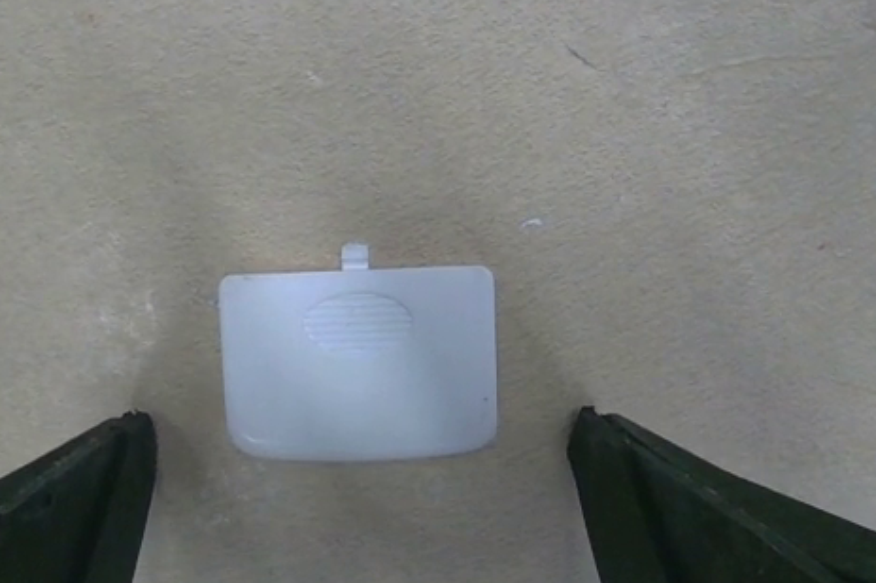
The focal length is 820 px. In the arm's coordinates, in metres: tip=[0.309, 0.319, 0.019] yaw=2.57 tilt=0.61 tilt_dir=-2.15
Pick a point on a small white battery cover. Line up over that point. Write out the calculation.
Small white battery cover: pixel (357, 346)
Where the gripper would land: (365, 403)
Error right in the image ≈ -0.002 m
Error up in the image ≈ 0.011 m
Image right, in the arm's axes = (cos(yaw), sin(yaw)) = (cos(2.57), sin(2.57)) = (-0.841, 0.541)
Image up, in the arm's axes = (-sin(yaw), cos(yaw)) = (-0.541, -0.841)
Move = error right × image right + error up × image up = -0.002 × (-0.841, 0.541) + 0.011 × (-0.541, -0.841) = (-0.004, -0.010) m
Goal = tip + move = (0.309, 0.319) + (-0.004, -0.010) = (0.305, 0.309) m
Length of the move = √((-0.004)² + (-0.010)²) = 0.011 m
Lined up to begin with (within 0.02 m)? 0.011 < 0.02, so yes
